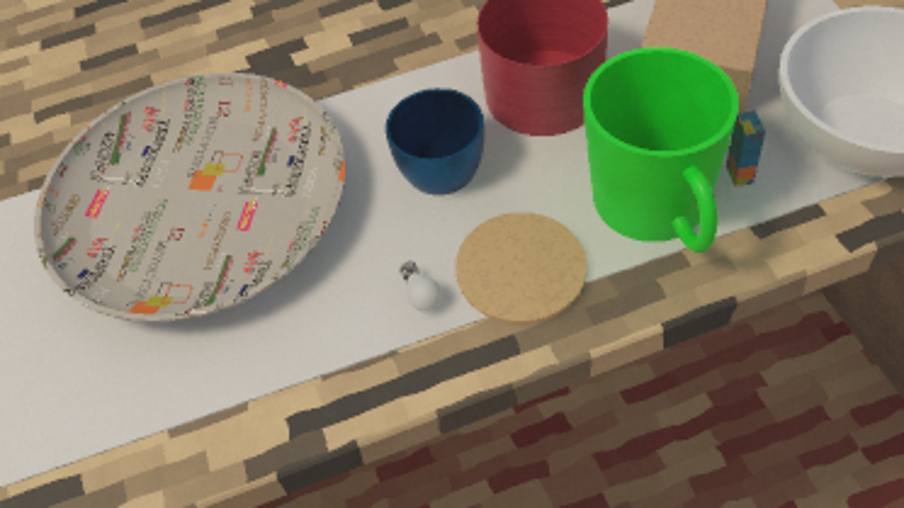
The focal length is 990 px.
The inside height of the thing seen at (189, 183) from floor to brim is 22 mm.
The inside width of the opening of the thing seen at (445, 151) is 63 mm.
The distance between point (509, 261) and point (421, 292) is 67 mm.
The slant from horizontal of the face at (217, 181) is 0 degrees.
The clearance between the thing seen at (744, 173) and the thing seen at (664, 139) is 14 mm.
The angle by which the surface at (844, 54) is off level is 61 degrees.
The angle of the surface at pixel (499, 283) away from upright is 90 degrees.
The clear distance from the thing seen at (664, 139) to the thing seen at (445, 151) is 71 mm.
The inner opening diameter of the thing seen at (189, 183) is 214 mm.
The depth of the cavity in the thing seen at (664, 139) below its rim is 90 mm.
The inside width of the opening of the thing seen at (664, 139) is 84 mm.
